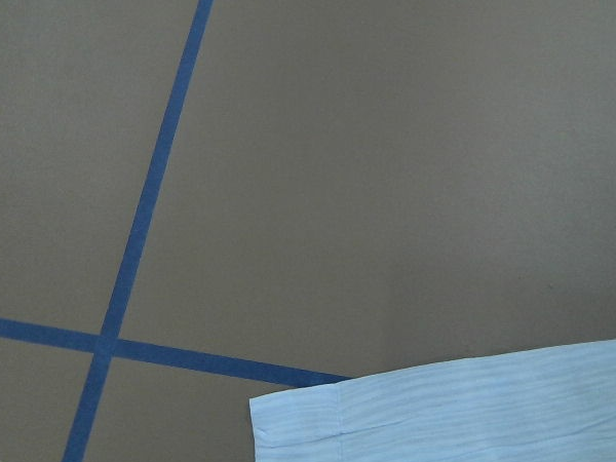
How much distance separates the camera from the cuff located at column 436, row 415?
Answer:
10.3in.
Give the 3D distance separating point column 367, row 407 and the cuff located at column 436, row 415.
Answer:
1.5in.
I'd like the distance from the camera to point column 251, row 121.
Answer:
12.5in.
